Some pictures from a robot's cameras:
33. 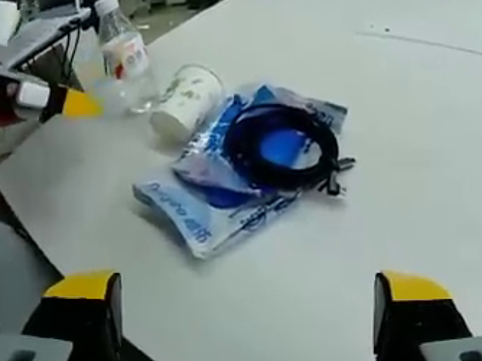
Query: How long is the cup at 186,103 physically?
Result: About 9.9 centimeters.
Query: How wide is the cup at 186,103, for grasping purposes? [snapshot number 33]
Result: About 5.6 centimeters.
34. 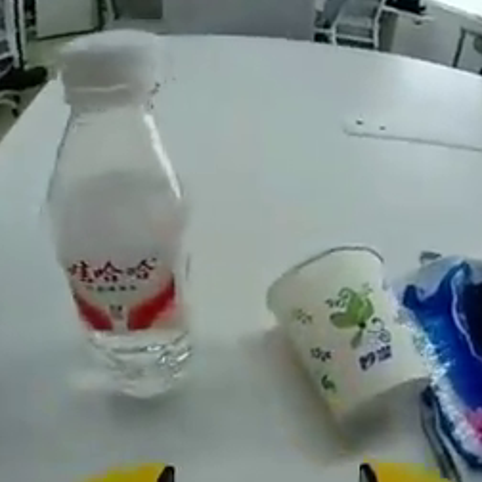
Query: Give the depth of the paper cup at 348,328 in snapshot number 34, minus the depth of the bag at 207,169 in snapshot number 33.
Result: -7.7 centimeters.
